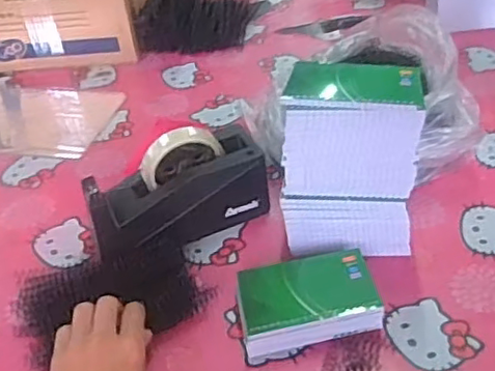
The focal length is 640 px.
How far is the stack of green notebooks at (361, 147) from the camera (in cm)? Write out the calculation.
Edges: (363, 64), (363, 256)
Actual size ~ 20.5 cm
Size in the image = 256 - 64 = 192 px
Distance from the camera = focal length * actual size / size in the image = 640 * 20.5 / 192 = 68.3 cm
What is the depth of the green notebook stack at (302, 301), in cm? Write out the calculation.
Edges: (240, 320), (376, 287)
Actual size ~ 13.8 cm
Size in the image = sqrt((376 - 240)**2 + (320 - 287)**2) = 140 px
Distance from the camera = focal length * actual size / size in the image = 640 * 13.8 / 140 = 63.1 cm
